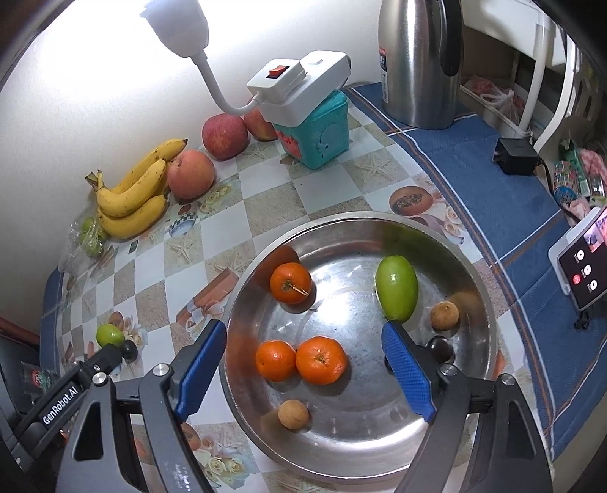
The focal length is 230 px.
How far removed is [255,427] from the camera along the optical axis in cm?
15.2

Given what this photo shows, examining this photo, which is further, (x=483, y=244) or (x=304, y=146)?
(x=304, y=146)

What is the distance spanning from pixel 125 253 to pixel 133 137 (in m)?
0.21

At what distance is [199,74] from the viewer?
0.26m

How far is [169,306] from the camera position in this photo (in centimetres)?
24.8

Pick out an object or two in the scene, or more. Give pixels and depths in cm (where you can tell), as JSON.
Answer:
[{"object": "teal box", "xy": [319, 137], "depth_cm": 23.3}, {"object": "steel bowl", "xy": [342, 220], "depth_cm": 20.5}, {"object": "green fruit", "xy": [397, 287], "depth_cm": 17.0}, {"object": "phone", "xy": [584, 262]}, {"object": "steel kettle", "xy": [417, 61]}]

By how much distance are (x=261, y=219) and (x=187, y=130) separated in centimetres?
25.4

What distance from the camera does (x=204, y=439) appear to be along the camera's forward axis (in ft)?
0.58

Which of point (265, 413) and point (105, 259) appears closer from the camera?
point (265, 413)

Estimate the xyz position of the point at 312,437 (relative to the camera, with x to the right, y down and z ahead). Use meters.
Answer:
(0.008, 0.154, 0.160)

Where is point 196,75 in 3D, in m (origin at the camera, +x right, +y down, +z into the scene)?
(-0.173, -0.303, 0.260)

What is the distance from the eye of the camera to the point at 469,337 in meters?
0.15

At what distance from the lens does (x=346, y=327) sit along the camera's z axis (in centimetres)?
19.8

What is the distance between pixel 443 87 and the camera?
0.693 ft

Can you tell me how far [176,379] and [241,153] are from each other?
34.4 centimetres

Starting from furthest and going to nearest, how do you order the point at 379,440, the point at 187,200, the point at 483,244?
the point at 187,200 > the point at 483,244 > the point at 379,440

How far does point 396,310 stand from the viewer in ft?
0.55

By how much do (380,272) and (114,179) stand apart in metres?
0.51
